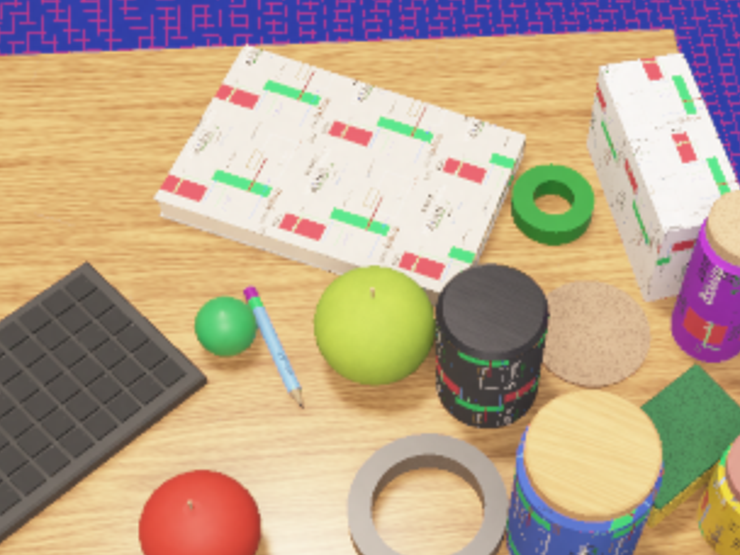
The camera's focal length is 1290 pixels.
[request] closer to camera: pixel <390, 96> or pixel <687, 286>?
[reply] Comparing how far pixel <390, 96> and pixel <687, 286> are from the camera, the nearer is pixel <687, 286>.
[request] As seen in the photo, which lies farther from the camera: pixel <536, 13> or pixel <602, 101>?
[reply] From the camera's viewpoint, the farther of pixel <536, 13> and pixel <602, 101> is pixel <536, 13>.
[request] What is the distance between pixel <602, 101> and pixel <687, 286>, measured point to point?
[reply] As the crow flies, pixel <602, 101> to pixel <687, 286> is 171 millimeters.
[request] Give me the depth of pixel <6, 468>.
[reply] The photo places pixel <6, 468> at a depth of 895 millimeters.
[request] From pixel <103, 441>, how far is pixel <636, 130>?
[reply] A string stretched from pixel <103, 441> to pixel <636, 130> would measure 429 millimeters.
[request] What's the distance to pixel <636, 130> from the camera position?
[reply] The camera's distance to pixel <636, 130> comes out to 929 millimeters.
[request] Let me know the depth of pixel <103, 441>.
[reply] In camera coordinates, pixel <103, 441> has a depth of 905 millimeters.
